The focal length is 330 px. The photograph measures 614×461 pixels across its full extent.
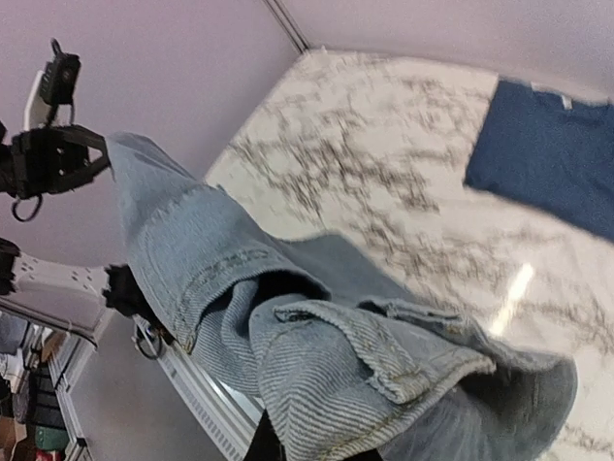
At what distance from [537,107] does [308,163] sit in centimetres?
43.5

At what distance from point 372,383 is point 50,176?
340mm

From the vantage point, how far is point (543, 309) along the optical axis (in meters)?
0.343

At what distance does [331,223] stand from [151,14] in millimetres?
607

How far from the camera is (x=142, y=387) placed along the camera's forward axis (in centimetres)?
59.5

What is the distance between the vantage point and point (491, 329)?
367 mm

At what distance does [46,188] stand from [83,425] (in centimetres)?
74.1

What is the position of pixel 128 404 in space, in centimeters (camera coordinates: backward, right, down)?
(-59.5, -39.0, 38.3)

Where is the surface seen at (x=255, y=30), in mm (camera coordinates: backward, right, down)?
(-779, -135, -534)

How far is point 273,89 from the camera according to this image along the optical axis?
2.735 feet

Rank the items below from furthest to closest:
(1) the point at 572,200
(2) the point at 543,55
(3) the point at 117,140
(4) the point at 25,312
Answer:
(4) the point at 25,312 → (2) the point at 543,55 → (1) the point at 572,200 → (3) the point at 117,140

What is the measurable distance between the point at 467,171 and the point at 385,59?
1.232 ft

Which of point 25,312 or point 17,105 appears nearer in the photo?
point 17,105

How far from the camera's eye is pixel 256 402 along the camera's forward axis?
1.549ft

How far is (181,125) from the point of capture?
2.458ft

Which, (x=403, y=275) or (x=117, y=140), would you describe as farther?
(x=403, y=275)

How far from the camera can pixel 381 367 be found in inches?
2.80

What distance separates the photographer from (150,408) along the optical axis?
1.843 ft

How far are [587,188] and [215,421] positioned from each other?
0.673m

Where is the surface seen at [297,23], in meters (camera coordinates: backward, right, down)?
(-0.809, -0.024, -0.574)

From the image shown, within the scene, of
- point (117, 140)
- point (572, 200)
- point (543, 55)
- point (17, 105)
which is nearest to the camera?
point (117, 140)

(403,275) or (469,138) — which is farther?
(469,138)

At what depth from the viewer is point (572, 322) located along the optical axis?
31.5 centimetres
